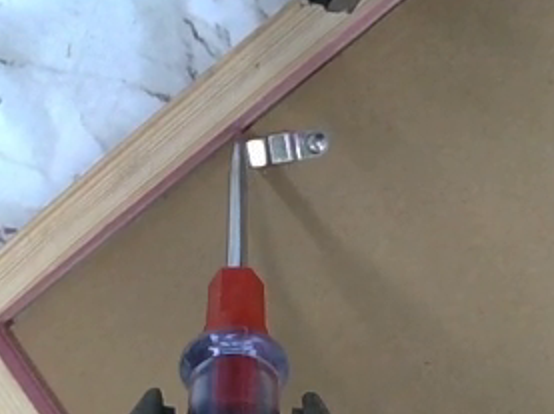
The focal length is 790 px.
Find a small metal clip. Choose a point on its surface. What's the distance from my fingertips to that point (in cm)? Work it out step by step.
Where the fingertips would meet: at (247, 410), depth: about 14.9 cm
Small metal clip: at (283, 147), depth: about 21.0 cm
Forward = object depth - fingertip depth = 21.0 - 14.9 = 6.1 cm
Right of the fingertips: about 0.7 cm
Down from the fingertips: about -6.2 cm
Total distance = sqrt(forward^2 + right^2 + down^2) = sqrt(6.1^2 + 0.7^2 + (-6.2)^2) = 8.7 cm
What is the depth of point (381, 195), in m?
0.21
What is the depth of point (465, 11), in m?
0.20
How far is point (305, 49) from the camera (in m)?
0.20
